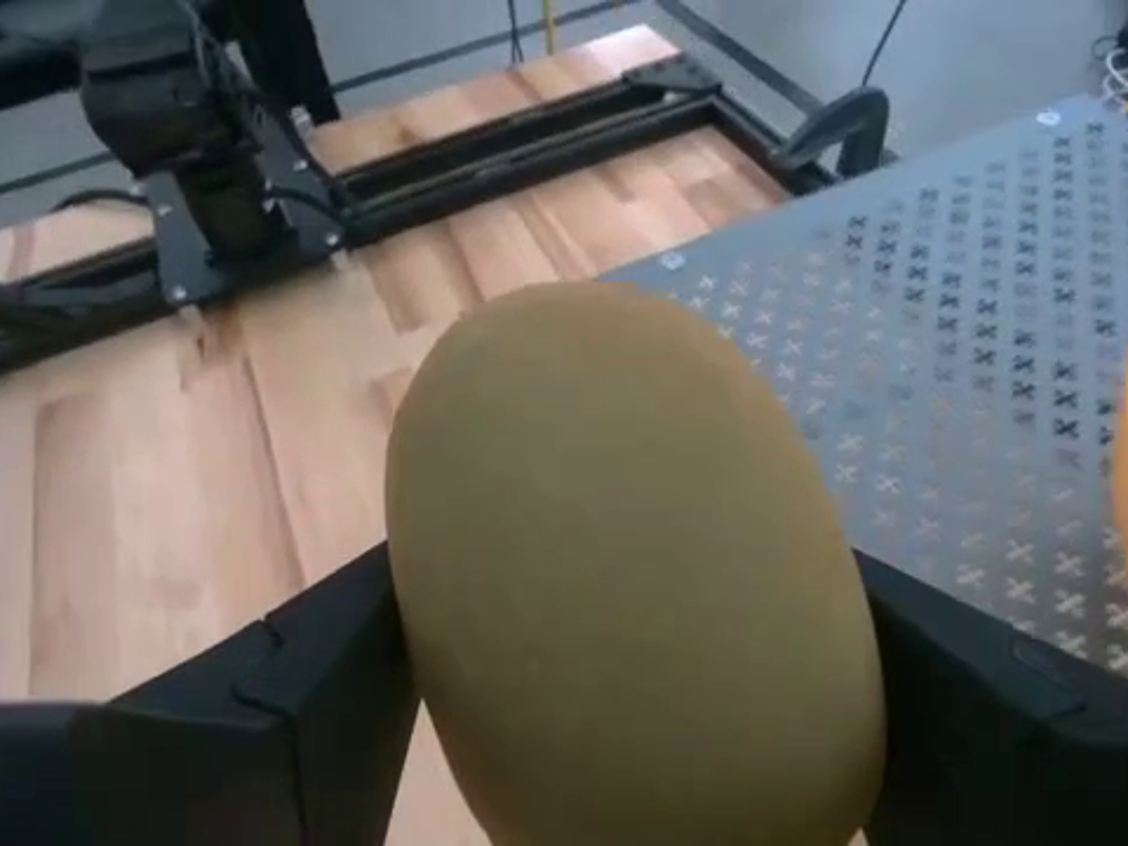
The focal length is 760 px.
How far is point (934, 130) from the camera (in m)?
2.069
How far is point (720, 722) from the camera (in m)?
0.065
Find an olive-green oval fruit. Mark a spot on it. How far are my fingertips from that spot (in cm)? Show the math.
Where the fingertips would meet: pixel (629, 558), depth ≈ 10.9 cm
Olive-green oval fruit: pixel (633, 591), depth ≈ 6.7 cm
Ahead = object depth - fingertip depth = 6.7 - 10.9 = -4.2 cm
Right of the fingertips ≈ -0.4 cm
Down from the fingertips ≈ -0.4 cm
Total distance = √(ahead² + right² + down²) = √((-4.2)² + (-0.4)² + (-0.4)²) = 4.2 cm
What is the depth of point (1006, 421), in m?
0.219
